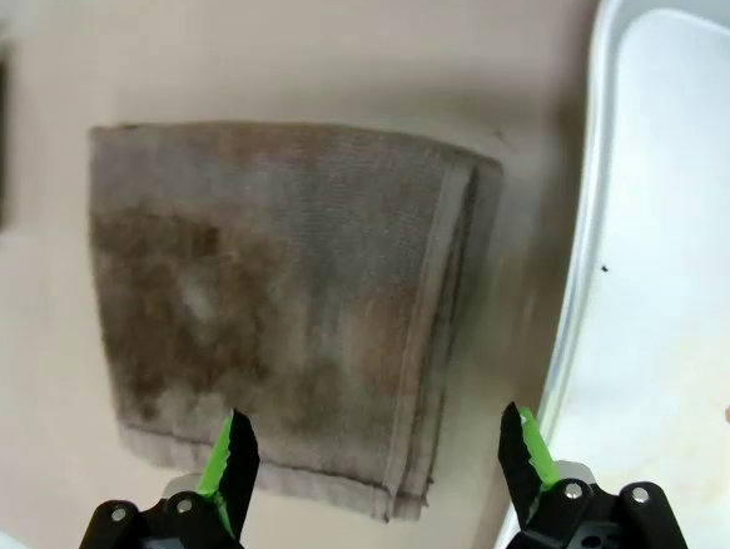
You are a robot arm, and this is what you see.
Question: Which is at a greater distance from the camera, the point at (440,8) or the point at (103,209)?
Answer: point at (103,209)

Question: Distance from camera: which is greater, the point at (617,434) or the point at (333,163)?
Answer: point at (617,434)

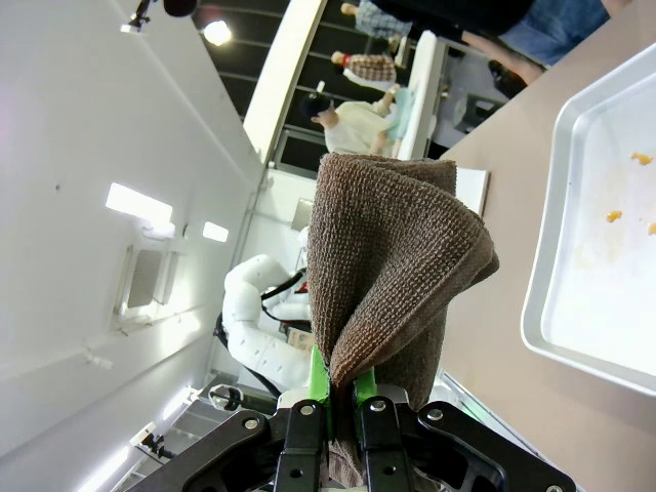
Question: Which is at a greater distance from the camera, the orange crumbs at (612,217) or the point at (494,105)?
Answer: point at (494,105)

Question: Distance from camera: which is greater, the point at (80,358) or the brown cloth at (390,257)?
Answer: point at (80,358)

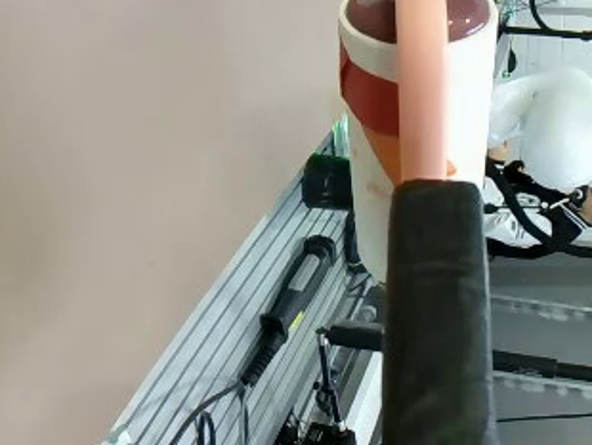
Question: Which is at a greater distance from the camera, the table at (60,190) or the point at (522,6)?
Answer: point at (522,6)

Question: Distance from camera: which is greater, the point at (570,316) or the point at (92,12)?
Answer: point at (570,316)

